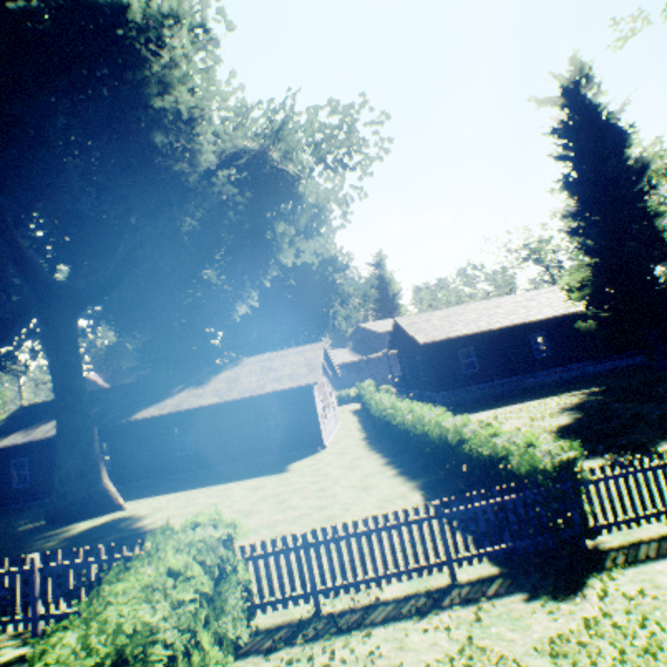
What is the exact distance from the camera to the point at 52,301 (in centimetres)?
2296

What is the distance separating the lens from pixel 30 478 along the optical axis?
100.0ft

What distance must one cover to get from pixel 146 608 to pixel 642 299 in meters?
32.7

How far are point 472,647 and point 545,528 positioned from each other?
3.29 m

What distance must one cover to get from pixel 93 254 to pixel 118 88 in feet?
32.5

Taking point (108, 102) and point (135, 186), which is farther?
point (135, 186)

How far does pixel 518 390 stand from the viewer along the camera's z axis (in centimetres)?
3657

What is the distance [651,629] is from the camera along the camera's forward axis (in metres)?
7.72

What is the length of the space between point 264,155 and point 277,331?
32659 mm

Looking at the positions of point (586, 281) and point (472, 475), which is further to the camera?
point (586, 281)

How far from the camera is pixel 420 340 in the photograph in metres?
35.2

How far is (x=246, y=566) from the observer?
31.6ft

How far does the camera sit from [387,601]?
1000 centimetres

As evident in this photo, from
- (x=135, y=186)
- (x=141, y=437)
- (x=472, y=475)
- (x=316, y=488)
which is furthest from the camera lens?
(x=141, y=437)

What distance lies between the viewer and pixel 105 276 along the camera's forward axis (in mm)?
22012

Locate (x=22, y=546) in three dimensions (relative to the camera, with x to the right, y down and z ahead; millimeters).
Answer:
(-11743, 7894, 20174)

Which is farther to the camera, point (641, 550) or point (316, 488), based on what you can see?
point (316, 488)

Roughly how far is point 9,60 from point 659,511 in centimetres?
2110

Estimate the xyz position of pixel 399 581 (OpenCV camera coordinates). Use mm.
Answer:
(1146, 4461, 10287)

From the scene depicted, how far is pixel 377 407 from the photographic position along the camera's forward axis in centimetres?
2724

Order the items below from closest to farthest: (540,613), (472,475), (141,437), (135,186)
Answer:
(540,613) < (472,475) < (135,186) < (141,437)

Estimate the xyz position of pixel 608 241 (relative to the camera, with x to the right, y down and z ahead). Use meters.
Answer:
(16.58, -5.77, 32.89)

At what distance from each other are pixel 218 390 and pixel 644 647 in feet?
81.8
